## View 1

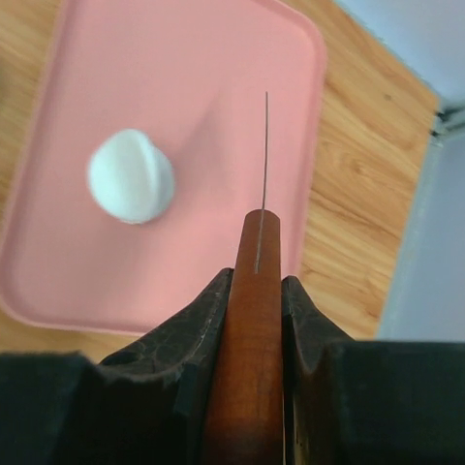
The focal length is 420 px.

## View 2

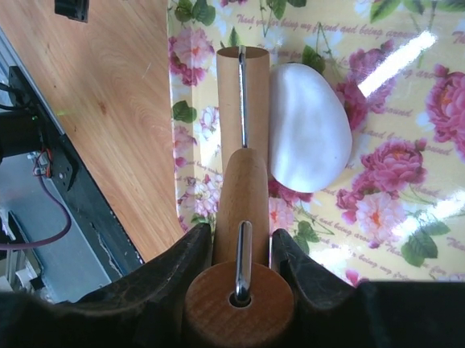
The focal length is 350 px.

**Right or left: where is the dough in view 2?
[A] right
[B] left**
[A] right

